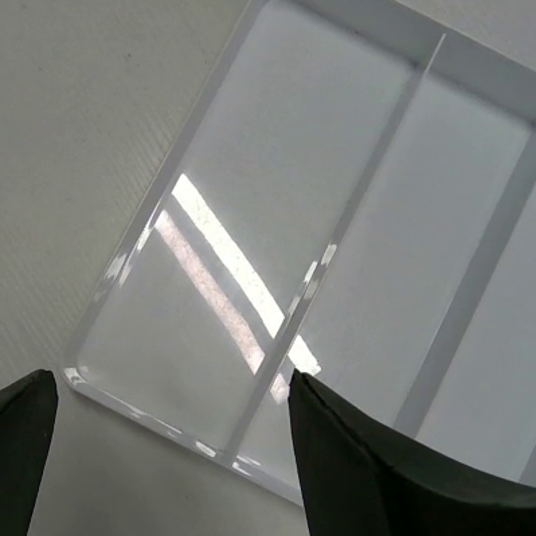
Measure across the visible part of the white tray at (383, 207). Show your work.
Physical span: about 27.2 cm
Edge pixels: (287, 498), (508, 60)
Span in the image = sqrt((508 - 287)^2 + (498 - 60)^2) = 491 px
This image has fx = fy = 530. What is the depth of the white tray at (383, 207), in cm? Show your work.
Depth = focal length * physical span / span in the image = 530 * 27.2 / 491 = 29.4 cm
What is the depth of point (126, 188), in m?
0.308
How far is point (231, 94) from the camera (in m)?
0.311
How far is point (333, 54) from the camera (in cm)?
31.4
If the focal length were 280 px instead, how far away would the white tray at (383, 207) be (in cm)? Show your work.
Depth = focal length * physical span / span in the image = 280 * 27.2 / 491 = 15.5 cm
